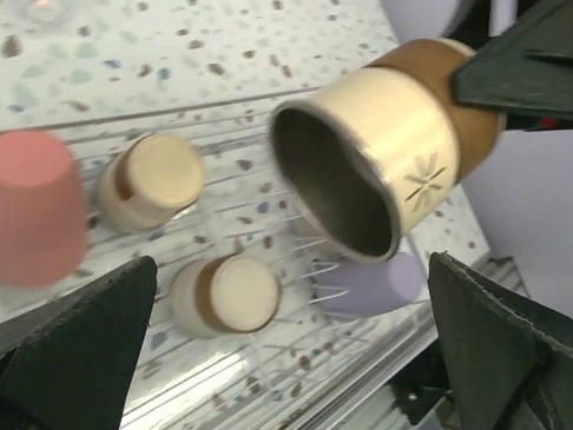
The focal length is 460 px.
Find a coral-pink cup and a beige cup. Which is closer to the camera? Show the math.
Coral-pink cup: pixel (30, 199), depth ~ 29.0 cm
Beige cup: pixel (370, 151), depth ~ 16.1 cm
Comparison: 16.1 < 29.0
Closer: beige cup
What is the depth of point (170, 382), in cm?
43.1
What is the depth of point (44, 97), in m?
0.438
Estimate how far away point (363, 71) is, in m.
0.189
